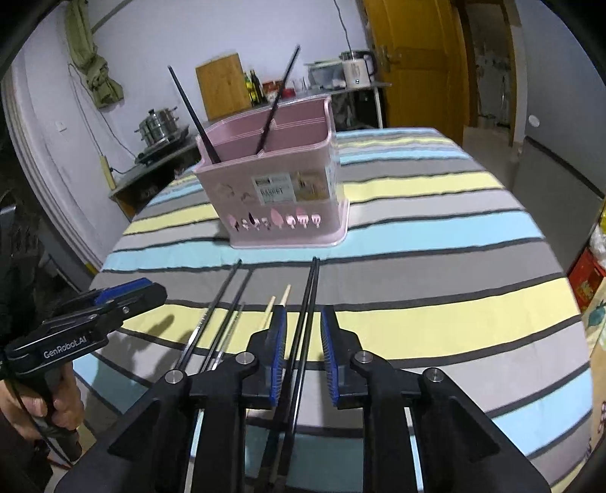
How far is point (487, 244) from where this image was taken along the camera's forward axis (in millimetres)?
182

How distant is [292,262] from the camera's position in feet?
0.792

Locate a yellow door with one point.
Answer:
(417, 65)

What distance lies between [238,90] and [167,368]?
162.0 centimetres

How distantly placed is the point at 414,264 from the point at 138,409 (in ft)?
0.725

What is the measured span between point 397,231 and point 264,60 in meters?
1.643

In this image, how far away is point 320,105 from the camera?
8.62 inches

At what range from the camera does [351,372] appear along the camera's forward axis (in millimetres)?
74

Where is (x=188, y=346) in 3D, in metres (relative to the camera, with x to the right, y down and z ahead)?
(-0.110, 0.090, 0.197)

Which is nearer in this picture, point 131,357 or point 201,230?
point 131,357

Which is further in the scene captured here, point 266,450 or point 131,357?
point 131,357

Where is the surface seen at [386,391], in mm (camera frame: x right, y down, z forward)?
(27, 43, 62)

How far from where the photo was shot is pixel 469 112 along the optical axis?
2.041 metres

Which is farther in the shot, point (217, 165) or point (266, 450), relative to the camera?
point (217, 165)

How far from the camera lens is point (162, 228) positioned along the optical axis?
380mm

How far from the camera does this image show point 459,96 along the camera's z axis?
1234mm

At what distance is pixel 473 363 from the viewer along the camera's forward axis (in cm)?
12.3

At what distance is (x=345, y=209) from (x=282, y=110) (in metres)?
0.142

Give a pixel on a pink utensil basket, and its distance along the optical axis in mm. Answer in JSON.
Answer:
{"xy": [277, 186], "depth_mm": 210}
